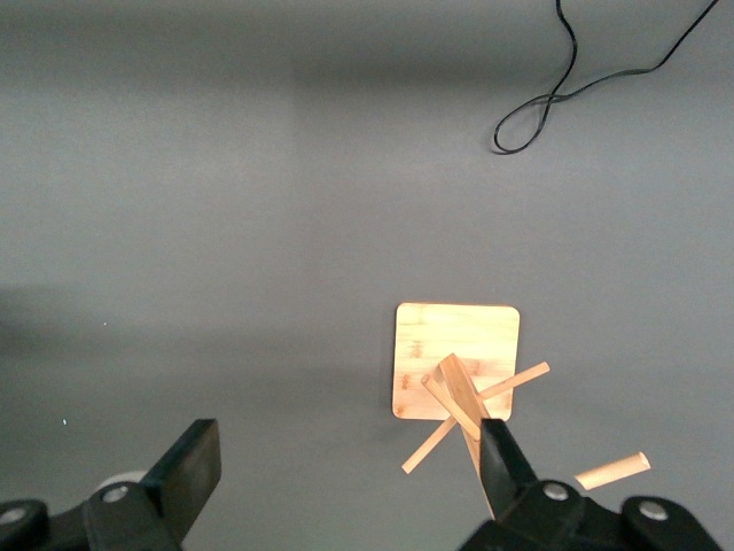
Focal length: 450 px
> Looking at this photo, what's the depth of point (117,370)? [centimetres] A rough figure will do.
I'd say 62cm.
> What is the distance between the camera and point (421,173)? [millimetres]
Around 573mm.
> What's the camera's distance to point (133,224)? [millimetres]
I'd say 587mm.
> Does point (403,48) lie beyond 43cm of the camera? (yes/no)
yes
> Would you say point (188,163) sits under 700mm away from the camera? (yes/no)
yes
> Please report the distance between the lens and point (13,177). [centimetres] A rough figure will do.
I'd estimate 58cm.
